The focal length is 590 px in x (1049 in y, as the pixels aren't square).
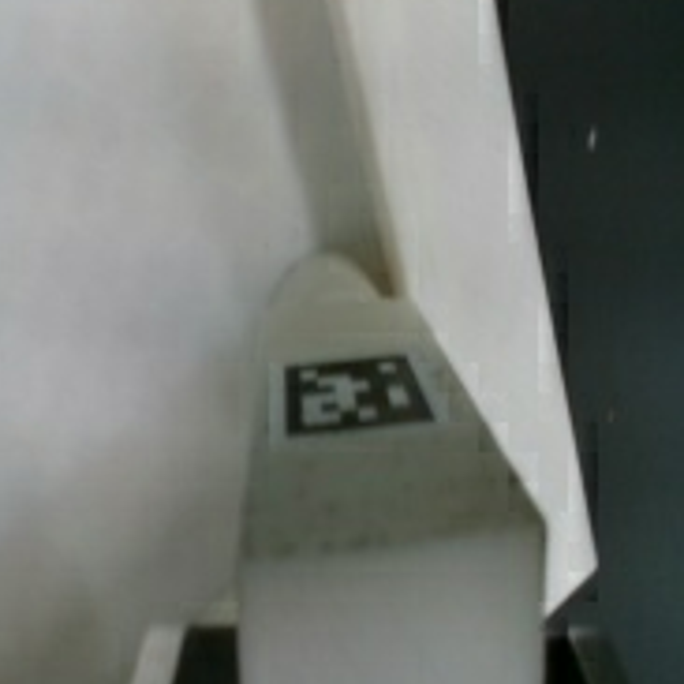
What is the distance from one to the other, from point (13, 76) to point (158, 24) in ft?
0.103

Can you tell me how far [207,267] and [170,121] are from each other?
0.020m

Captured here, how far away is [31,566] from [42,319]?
35 mm

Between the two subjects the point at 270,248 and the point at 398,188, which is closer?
the point at 398,188

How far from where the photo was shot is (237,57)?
5.20 inches

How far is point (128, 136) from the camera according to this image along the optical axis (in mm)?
131

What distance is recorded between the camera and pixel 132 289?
13.7cm

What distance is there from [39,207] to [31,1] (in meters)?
0.024

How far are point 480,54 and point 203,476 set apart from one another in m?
0.084

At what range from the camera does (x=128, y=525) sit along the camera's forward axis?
14.4 cm

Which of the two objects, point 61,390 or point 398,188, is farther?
point 61,390

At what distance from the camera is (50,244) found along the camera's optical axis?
0.133 metres

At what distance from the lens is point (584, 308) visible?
0.156 m

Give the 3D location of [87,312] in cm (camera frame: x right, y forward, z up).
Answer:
(-5.9, 13.6, 0.4)

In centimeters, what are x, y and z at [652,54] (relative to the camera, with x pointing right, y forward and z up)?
(7.7, 14.8, 4.0)

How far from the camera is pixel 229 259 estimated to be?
0.138 meters

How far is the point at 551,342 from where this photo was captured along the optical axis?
125mm

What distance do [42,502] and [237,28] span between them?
78 millimetres

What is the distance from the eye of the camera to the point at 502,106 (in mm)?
115

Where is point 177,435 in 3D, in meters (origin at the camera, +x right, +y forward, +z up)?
(-0.040, 0.143, -0.013)

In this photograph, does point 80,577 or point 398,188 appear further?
point 80,577
